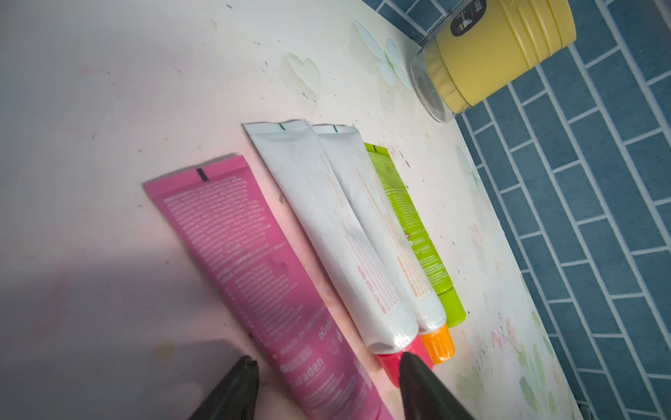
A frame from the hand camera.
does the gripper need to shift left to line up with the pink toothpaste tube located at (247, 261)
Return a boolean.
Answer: True
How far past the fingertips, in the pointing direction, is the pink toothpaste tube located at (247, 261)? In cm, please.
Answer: 2.1 cm from the fingertips.
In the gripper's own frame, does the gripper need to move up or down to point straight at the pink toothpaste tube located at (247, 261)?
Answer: It's up in the gripper's frame.
